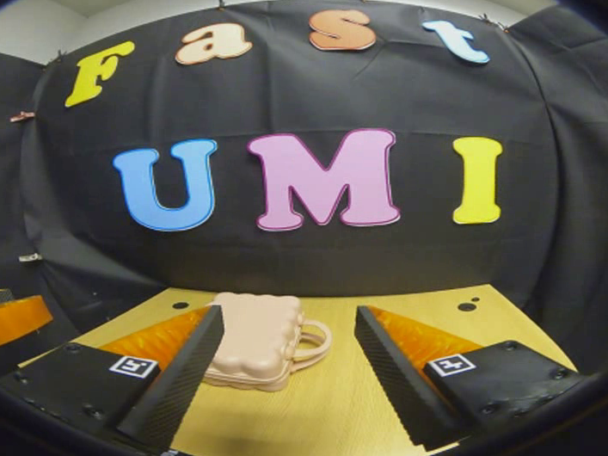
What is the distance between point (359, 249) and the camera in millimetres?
637

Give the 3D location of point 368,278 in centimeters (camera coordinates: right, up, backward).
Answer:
(17.4, -15.1, -67.0)

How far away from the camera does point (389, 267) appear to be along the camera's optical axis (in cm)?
65.4

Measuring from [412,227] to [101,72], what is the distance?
104.5cm

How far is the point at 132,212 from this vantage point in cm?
60.0

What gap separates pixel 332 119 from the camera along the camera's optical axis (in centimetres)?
51.8

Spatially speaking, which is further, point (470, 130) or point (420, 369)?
point (470, 130)

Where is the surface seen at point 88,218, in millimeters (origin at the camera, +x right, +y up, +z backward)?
(-671, 30, -595)

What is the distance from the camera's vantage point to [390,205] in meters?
0.584

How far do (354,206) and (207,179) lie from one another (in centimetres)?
35.0

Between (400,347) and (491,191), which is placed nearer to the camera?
(400,347)

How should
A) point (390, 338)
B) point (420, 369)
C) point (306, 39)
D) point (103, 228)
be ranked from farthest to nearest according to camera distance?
point (103, 228), point (306, 39), point (390, 338), point (420, 369)

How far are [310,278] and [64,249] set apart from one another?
79.5 cm

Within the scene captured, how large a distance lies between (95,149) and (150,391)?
782 mm

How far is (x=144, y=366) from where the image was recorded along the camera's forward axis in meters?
0.063

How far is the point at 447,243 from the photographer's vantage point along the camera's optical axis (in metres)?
0.623

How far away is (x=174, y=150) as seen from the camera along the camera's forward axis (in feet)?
1.779

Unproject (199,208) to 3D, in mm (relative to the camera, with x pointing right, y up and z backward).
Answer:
(-253, 54, -602)

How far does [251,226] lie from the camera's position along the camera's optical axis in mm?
621

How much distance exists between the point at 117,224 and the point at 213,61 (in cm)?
57.8

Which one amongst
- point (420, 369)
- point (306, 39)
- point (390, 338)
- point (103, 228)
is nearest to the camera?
point (420, 369)

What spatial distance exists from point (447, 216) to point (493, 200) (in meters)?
0.168

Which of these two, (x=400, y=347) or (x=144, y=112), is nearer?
(x=400, y=347)
